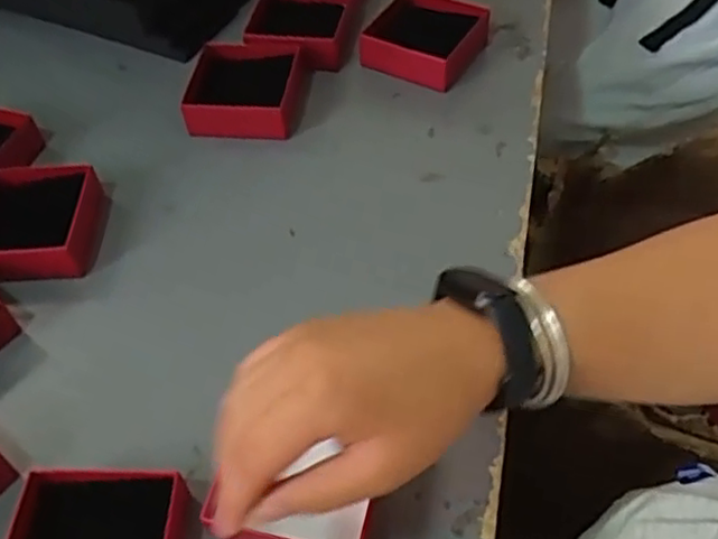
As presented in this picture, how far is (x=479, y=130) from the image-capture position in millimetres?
612

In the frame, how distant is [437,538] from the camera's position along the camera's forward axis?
40.7 centimetres

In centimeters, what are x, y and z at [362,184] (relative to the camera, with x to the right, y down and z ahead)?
(0.2, -6.7, 57.8)

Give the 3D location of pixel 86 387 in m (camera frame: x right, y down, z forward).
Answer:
(-0.180, 0.078, 0.478)

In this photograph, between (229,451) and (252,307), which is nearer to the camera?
(229,451)

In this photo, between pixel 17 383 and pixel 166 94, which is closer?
pixel 17 383

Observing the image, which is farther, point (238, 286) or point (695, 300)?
point (238, 286)

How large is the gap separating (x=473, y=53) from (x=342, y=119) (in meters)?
0.151

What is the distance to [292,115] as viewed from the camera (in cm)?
62.5

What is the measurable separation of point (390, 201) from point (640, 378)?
26.4cm

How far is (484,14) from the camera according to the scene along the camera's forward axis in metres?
0.671

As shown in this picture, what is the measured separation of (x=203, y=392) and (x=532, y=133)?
1.132 feet

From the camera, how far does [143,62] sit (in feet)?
2.303

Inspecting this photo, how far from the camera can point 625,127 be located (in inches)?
36.32

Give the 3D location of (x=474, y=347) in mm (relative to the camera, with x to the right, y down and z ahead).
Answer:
(47, 32, 301)

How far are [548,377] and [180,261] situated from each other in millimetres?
312

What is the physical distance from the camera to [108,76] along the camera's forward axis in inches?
27.34

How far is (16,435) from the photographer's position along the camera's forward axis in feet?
1.510

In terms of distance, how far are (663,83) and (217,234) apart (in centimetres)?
60.8

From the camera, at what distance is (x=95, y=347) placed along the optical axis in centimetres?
49.8

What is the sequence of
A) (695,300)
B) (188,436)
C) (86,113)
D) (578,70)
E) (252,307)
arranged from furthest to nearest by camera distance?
(578,70) > (86,113) > (252,307) > (188,436) > (695,300)

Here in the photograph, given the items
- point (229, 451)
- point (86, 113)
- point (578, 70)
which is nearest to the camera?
point (229, 451)

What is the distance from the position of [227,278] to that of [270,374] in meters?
0.252
